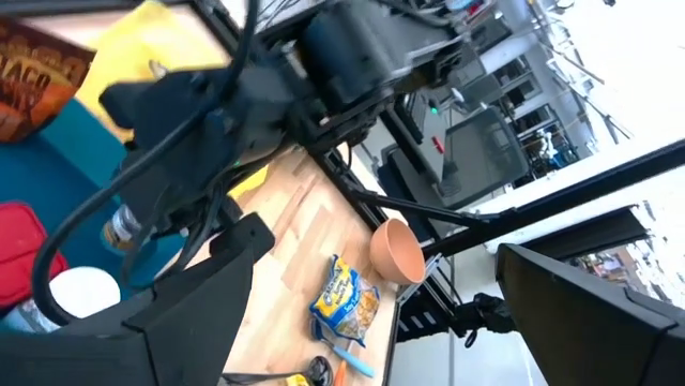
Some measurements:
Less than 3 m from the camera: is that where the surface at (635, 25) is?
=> no
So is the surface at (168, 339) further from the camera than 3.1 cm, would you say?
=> yes
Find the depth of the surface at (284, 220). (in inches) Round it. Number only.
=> 23
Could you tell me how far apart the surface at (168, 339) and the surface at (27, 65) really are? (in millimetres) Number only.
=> 355
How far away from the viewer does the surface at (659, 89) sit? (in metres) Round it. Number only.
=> 3.55
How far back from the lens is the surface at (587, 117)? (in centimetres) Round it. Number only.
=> 400
